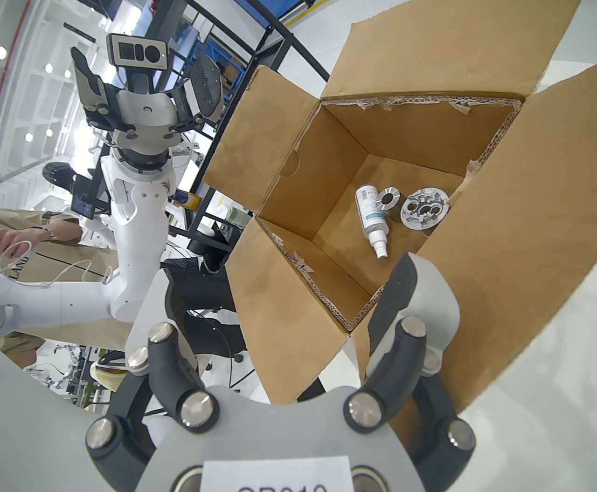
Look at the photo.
> What's the depth to point 206,339?
about 0.966 metres
> Guess how far point 447,429 is from the lens.
about 0.061 metres
> depth from camera for point 146,276
about 0.451 metres
> Is point 267,197 more distant from the camera than 1 metre?
no
> I need to know: is point 102,103 over 0.3 metres from the camera?
no
> What's the camera depth reading for point 485,208?
about 0.134 metres
